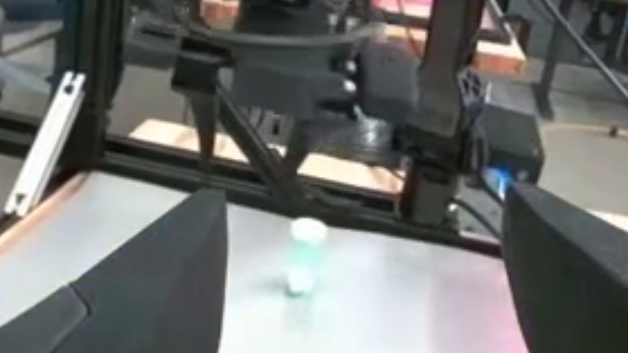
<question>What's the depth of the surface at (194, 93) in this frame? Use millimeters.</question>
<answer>429 millimeters.</answer>
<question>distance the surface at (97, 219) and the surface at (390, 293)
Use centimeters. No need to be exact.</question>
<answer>30 centimeters.</answer>
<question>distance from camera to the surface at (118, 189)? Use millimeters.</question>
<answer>808 millimeters.</answer>
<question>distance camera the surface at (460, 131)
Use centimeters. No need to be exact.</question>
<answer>68 centimeters.</answer>
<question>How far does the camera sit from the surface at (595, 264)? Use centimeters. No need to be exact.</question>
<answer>8 centimeters.</answer>
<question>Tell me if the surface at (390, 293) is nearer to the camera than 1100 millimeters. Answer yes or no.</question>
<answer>Yes.</answer>
